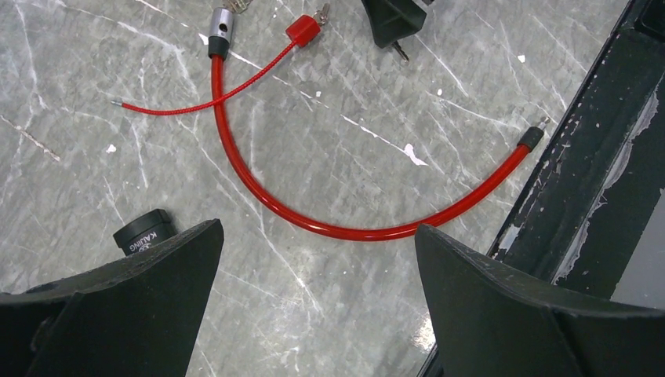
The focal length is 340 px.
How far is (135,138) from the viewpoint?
408 millimetres

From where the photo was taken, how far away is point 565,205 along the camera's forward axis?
0.36m

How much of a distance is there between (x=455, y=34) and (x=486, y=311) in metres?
0.41

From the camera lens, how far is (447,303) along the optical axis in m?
0.11

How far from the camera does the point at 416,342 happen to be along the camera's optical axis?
1.147 ft

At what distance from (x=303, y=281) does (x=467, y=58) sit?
32.2cm

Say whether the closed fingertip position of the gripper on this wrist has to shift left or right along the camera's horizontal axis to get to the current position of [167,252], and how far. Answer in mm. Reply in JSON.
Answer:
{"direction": "left", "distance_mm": 44}

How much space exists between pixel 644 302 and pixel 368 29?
42.1 cm

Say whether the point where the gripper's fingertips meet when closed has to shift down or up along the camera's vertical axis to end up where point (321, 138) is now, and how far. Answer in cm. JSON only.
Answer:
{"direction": "up", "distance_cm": 7.8}

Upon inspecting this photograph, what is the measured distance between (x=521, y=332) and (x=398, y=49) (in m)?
0.40

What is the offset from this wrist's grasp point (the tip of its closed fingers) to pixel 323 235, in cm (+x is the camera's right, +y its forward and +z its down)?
(-0.3, 21.8, 3.1)

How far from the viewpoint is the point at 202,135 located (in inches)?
15.89

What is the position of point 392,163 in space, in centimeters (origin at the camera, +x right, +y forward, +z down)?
(6.9, 38.4, -3.0)

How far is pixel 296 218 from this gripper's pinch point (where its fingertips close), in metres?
0.22

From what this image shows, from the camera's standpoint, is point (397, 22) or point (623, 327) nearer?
point (623, 327)

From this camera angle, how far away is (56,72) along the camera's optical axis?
16.96 inches

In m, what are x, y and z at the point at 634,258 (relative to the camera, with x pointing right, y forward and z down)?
(0.315, 0.348, 0.070)

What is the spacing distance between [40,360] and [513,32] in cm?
49.0

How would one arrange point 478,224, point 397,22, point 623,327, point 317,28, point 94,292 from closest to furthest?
point 623,327
point 94,292
point 397,22
point 478,224
point 317,28

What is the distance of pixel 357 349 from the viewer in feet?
1.16

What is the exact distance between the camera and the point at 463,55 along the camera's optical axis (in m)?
0.40

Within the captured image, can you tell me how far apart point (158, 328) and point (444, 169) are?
339 mm

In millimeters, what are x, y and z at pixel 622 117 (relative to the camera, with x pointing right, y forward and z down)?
(326, 375, -82)

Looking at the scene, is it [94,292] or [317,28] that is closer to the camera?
[94,292]

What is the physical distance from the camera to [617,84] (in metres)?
0.38

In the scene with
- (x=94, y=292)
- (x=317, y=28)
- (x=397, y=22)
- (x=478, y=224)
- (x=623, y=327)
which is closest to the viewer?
(x=623, y=327)

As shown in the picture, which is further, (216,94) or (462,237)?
(216,94)
